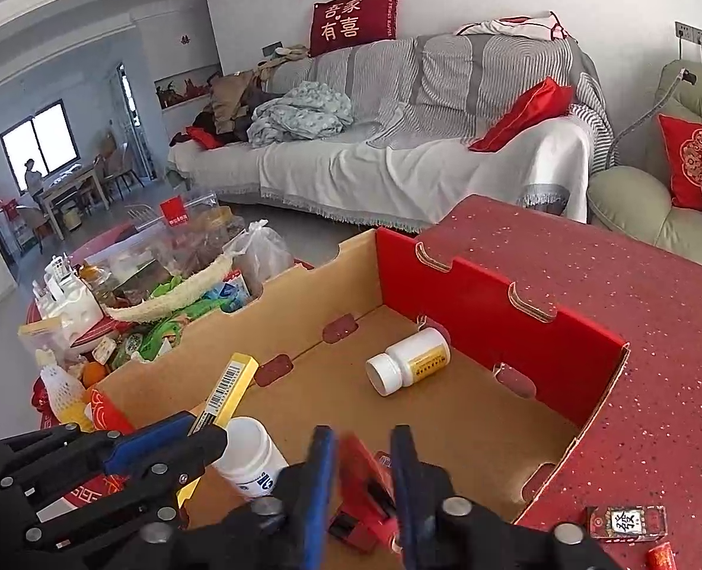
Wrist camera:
Relative to the camera, the small patterned pack located at (625,521) sits at a depth of 14.6 centimetres.
The straight-line distance between the spot at pixel (537,257) and the small patterned pack located at (625,521) is 34.3 centimetres.
Along the camera's viewing axis, the spot at pixel (537,257) is 42.9 centimetres out.
The spot at pixel (274,346) sits 31.9 centimetres from the camera.
The spot at pixel (619,124) and the spot at pixel (488,361) are 173.1 centimetres apart.
